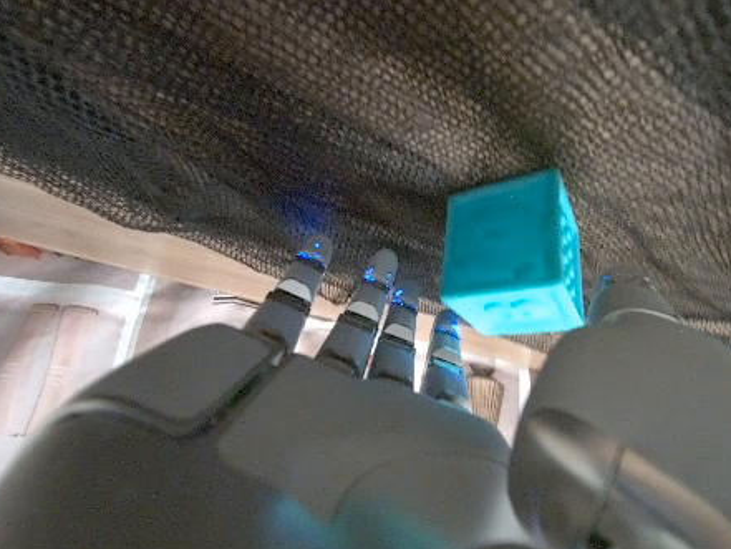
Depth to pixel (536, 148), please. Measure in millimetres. 141 mm
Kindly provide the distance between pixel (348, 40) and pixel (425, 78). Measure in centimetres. 3 cm
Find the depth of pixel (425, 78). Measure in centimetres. 13 cm
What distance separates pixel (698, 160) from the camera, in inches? 5 in
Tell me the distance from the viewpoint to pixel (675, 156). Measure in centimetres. 13 cm
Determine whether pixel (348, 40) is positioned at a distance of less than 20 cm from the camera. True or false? true
